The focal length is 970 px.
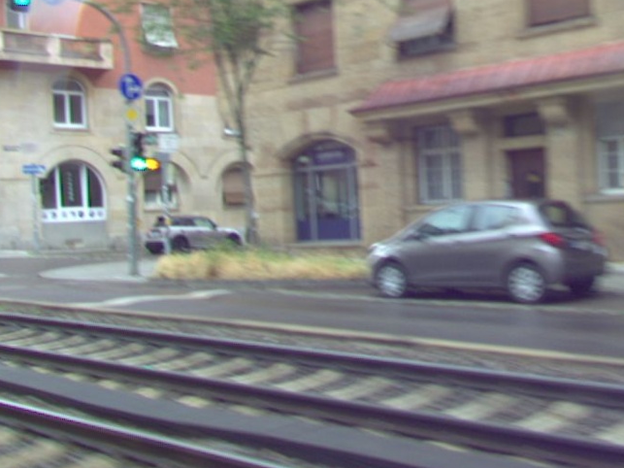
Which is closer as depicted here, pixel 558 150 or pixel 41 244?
pixel 558 150

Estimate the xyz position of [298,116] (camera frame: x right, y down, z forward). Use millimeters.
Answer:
(-267, -2769, 23493)

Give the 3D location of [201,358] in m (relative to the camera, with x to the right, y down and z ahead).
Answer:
(-1.15, 1.30, 10.61)

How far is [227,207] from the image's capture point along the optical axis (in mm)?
45064

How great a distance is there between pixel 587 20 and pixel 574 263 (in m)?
6.35

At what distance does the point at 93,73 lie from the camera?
39.5 meters

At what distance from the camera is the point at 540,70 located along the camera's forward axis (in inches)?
706

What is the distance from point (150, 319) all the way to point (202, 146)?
31.5m

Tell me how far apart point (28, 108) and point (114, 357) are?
29311 mm

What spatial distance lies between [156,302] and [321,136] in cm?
762

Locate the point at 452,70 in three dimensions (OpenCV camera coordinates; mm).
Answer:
(2952, -3311, 19885)

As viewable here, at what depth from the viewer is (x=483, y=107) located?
18522 millimetres

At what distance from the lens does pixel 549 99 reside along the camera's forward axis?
17.5m

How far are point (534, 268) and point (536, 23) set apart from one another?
6.99m

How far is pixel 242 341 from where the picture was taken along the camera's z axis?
11.3 m

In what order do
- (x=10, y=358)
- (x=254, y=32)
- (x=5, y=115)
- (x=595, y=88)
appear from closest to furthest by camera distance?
(x=10, y=358) → (x=595, y=88) → (x=254, y=32) → (x=5, y=115)

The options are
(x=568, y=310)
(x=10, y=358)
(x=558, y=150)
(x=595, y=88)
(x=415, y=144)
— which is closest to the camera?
(x=10, y=358)

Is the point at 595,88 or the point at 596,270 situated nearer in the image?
the point at 596,270

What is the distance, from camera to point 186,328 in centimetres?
1232

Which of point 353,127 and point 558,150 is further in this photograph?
point 353,127

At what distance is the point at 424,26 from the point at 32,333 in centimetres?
1067

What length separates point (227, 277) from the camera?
18487mm

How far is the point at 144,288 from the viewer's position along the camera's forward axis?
65.5 feet
